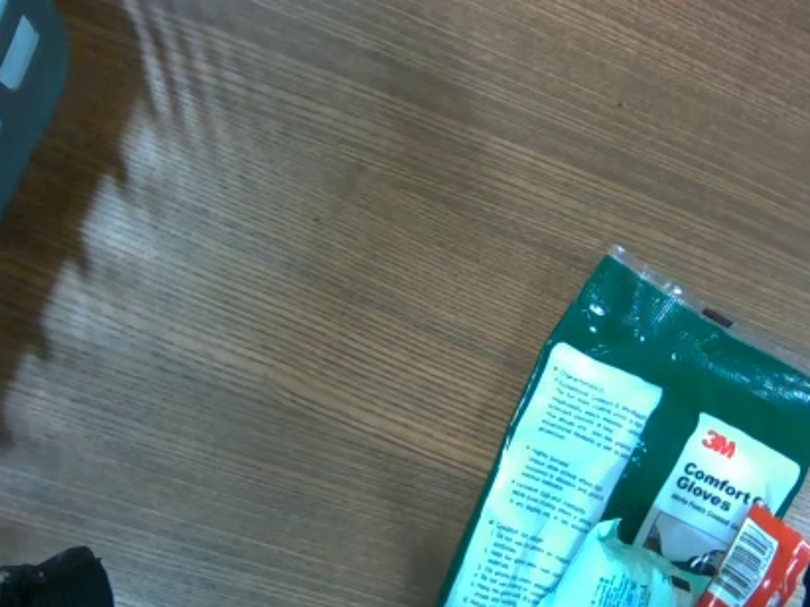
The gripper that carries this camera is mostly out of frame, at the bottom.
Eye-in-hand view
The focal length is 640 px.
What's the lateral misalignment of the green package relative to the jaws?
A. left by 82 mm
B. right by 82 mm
B.
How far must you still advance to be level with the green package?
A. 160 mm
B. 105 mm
A.
